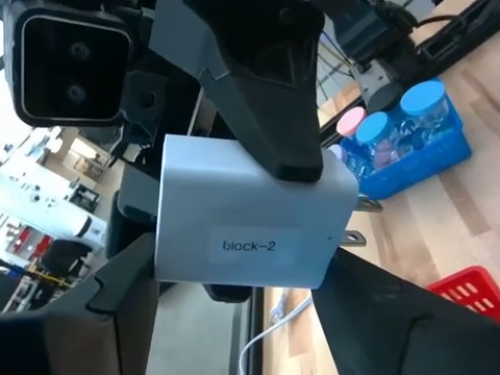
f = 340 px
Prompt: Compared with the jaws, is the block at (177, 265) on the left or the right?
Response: left

